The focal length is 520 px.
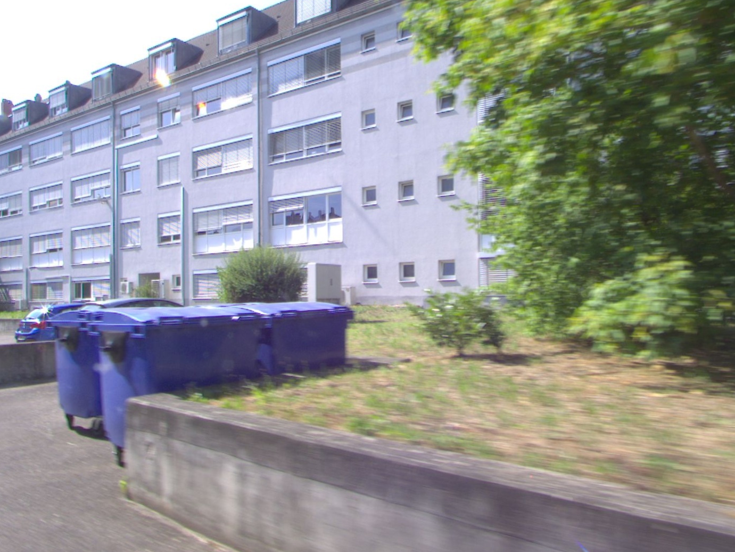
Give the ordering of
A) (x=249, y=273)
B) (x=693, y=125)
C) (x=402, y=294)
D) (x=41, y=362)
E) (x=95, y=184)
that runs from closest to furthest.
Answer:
(x=693, y=125) → (x=41, y=362) → (x=249, y=273) → (x=402, y=294) → (x=95, y=184)

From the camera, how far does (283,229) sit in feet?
79.1

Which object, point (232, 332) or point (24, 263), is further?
point (24, 263)

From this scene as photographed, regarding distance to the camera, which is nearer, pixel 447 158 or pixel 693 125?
pixel 693 125

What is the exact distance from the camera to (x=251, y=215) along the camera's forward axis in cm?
2513

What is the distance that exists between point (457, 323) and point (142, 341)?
11.3 ft

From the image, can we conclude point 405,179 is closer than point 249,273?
No

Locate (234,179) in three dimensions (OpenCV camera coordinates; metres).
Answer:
(-6.51, -4.54, 25.68)

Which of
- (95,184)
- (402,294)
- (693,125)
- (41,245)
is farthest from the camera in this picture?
(41,245)

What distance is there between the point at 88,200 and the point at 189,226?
9769 millimetres

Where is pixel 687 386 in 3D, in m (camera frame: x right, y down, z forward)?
(2.47, 0.82, 4.02)

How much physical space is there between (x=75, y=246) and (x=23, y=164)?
34.8 feet

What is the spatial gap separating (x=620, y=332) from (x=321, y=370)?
109 inches

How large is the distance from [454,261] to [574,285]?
45.7ft

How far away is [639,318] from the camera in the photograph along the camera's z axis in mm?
3756

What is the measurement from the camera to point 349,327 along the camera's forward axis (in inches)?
230

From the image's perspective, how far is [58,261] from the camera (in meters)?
34.4

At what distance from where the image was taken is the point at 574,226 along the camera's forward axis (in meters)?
5.99

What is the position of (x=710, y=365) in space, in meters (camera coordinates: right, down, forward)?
(3.18, 0.80, 4.84)

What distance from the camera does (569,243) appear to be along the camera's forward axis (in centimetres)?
678

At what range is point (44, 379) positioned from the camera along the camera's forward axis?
30.8ft

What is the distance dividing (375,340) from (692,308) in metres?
5.61

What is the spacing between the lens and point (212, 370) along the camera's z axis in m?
4.39
